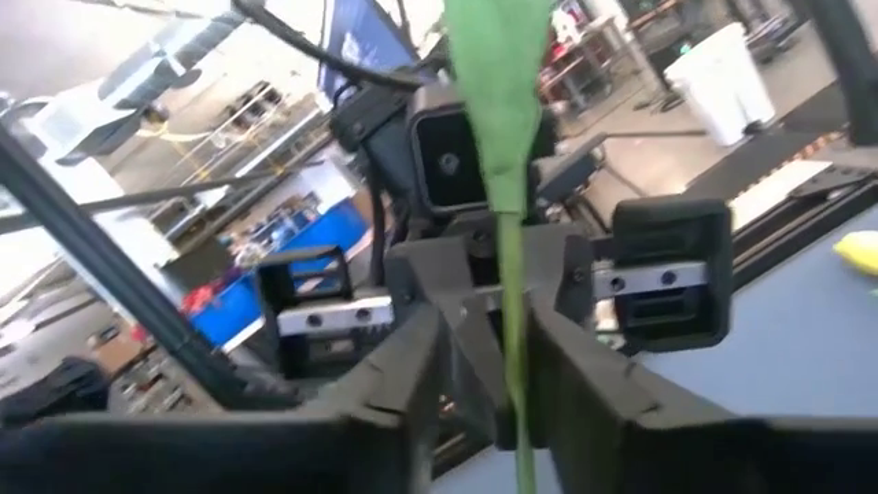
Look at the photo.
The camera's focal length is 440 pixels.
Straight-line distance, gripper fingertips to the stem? 2.8 centimetres.
